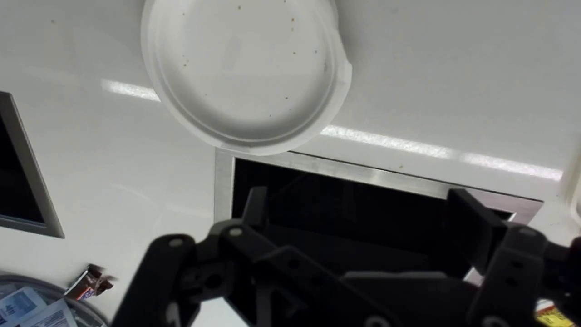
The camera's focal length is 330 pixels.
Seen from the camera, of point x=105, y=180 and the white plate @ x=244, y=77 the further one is point x=105, y=180.
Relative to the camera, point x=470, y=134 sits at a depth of 10.2 inches.
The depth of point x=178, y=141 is 11.8 inches.
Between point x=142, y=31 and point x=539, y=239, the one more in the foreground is point x=539, y=239.
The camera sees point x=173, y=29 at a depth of 9.5 inches.
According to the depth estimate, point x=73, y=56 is 10.4 inches from the camera.
